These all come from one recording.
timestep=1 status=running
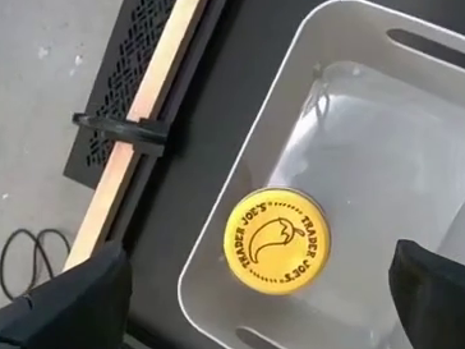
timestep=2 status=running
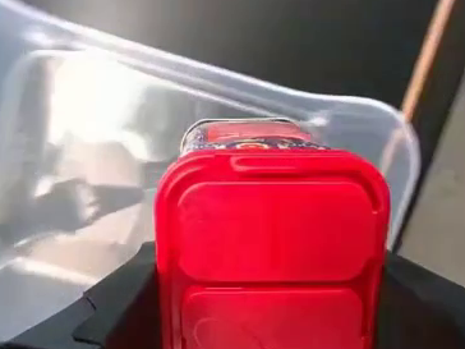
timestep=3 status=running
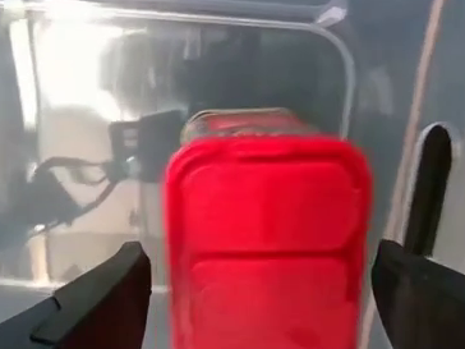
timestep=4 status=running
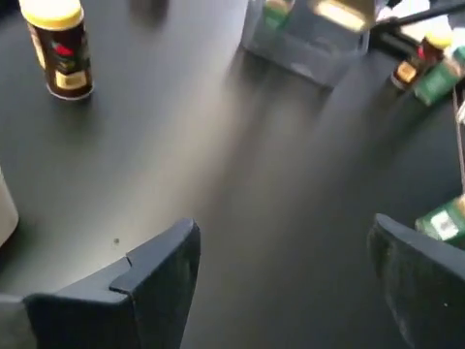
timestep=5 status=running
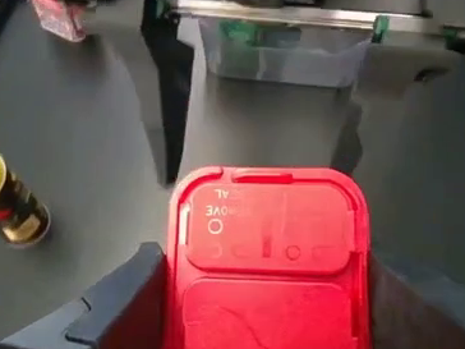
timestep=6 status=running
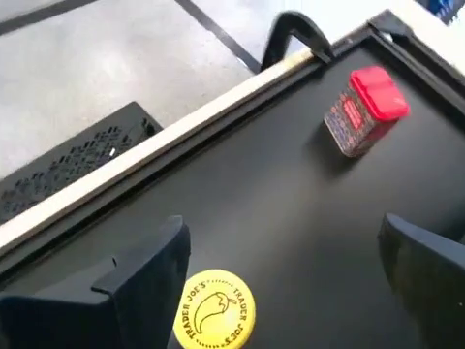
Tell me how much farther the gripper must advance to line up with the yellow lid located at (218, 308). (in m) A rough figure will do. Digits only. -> 0.04
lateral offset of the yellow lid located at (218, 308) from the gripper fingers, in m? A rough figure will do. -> left by 0.03
